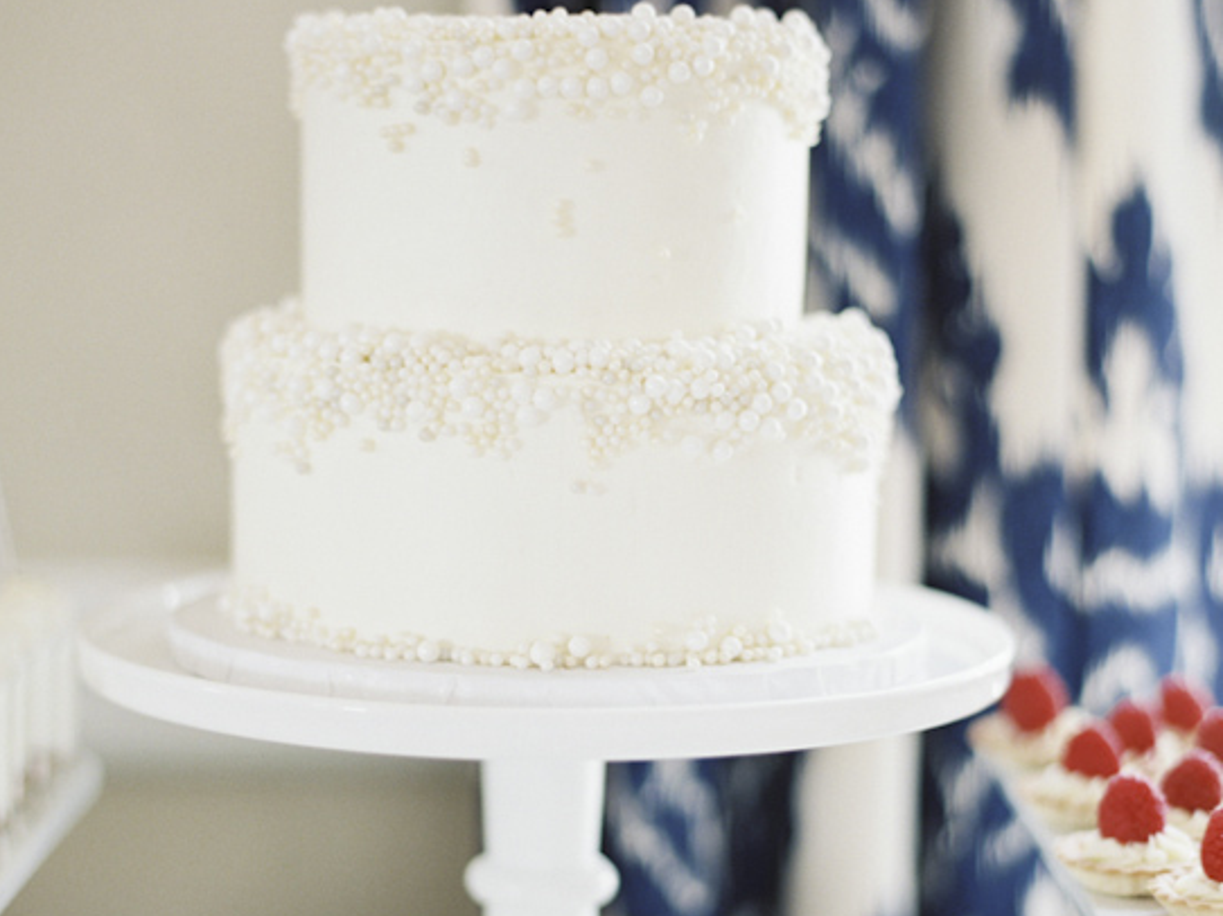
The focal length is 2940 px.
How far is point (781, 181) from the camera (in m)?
0.97
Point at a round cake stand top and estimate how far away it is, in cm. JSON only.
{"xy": [542, 705], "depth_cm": 88.7}
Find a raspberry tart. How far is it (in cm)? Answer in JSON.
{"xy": [1127, 840], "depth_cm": 95.8}
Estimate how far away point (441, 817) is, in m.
1.31
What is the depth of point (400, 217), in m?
0.94
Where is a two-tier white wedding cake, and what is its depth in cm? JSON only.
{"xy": [558, 350], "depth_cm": 92.2}
